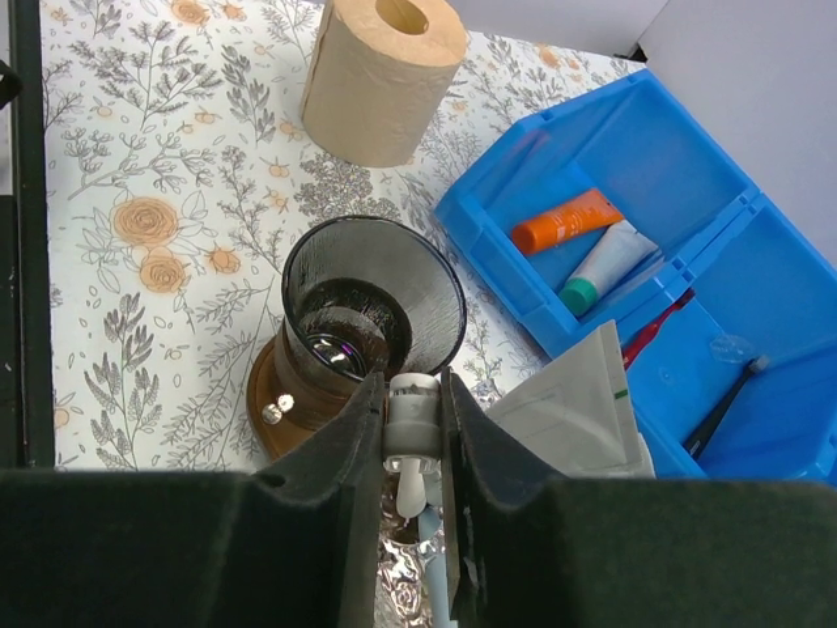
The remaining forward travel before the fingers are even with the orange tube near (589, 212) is 305 millimetres.
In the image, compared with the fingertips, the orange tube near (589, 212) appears higher.
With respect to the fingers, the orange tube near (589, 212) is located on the right.
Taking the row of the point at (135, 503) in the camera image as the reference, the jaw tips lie above it.
